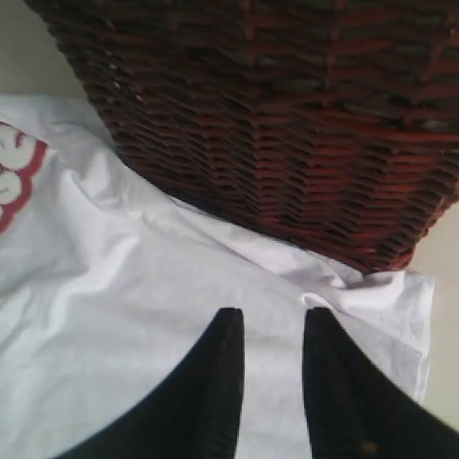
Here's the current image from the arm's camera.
<question>Euclidean distance, fingertips → the basket at x=325, y=124, in millimetres?</question>
<answer>151mm.</answer>
